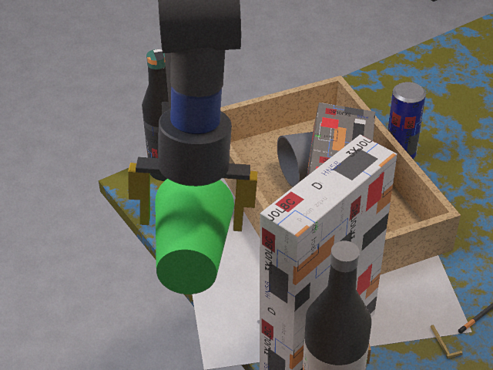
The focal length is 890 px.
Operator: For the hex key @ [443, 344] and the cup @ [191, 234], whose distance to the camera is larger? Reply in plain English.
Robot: Depth comparison of the hex key @ [443, 344] and the cup @ [191, 234]: the farther is the hex key.
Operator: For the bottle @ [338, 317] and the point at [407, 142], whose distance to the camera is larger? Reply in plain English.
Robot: Depth comparison of the bottle @ [338, 317] and the point at [407, 142]: the farther is the point at [407, 142].
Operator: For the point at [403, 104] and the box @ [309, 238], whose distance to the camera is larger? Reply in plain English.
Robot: Depth comparison of the point at [403, 104] and the box @ [309, 238]: the farther is the point at [403, 104].
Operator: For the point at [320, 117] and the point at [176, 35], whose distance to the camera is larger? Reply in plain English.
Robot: Depth comparison of the point at [320, 117] and the point at [176, 35]: the farther is the point at [320, 117].
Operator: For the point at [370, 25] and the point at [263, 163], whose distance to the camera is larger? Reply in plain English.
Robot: Depth comparison of the point at [370, 25] and the point at [263, 163]: the farther is the point at [370, 25].
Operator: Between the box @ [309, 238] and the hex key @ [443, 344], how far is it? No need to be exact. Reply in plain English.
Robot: The Euclidean distance from the hex key @ [443, 344] to the box @ [309, 238] measures 35 cm.
